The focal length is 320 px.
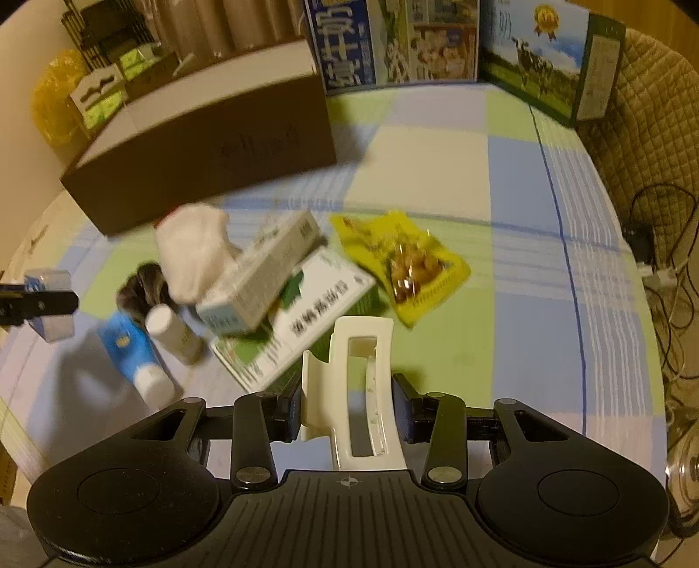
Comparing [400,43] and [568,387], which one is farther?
[400,43]

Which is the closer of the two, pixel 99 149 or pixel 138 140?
pixel 138 140

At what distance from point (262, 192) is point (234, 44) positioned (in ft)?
5.471

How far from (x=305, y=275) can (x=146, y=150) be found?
24.4 centimetres

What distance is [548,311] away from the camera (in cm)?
22.7

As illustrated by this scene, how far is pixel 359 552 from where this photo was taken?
0.039 meters

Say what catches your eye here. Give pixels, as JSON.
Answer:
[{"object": "cream hair clip", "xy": [356, 393]}]

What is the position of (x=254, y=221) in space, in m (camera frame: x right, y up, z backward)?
(-0.100, 0.085, -0.327)

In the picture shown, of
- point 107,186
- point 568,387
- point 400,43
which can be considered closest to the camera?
point 568,387

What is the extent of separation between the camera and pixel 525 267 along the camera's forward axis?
9.96 inches

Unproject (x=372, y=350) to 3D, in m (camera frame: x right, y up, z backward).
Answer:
(0.011, -0.023, -0.152)

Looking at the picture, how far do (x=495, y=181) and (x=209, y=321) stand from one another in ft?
1.023

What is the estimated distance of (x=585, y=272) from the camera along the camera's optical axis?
24.0 centimetres

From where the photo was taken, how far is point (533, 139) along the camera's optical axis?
0.354 meters

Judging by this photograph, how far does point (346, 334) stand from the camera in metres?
0.150

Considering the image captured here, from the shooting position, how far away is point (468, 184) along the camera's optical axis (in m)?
0.316

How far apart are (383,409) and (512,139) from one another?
400 millimetres

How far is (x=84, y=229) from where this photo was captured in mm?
393
